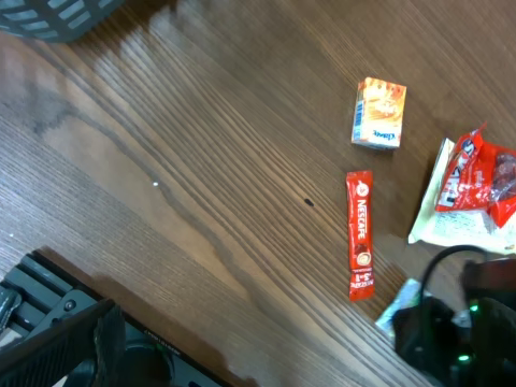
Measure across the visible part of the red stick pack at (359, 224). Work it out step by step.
Actual span ≈ 15.7 cm
Edges: (359, 171), (360, 299)
Apparent span = √((360 - 359)² + (299 - 171)²) = 128 px
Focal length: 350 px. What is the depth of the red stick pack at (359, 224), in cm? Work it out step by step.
Depth = focal length × actual span / apparent span = 350 × 15.7 / 128 = 42.9 cm
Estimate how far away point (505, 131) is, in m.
0.487
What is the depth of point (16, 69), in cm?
31.9
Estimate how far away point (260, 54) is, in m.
0.383
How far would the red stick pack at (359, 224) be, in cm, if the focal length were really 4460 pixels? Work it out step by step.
Depth = focal length × actual span / apparent span = 4460 × 15.7 / 128 = 547.0 cm
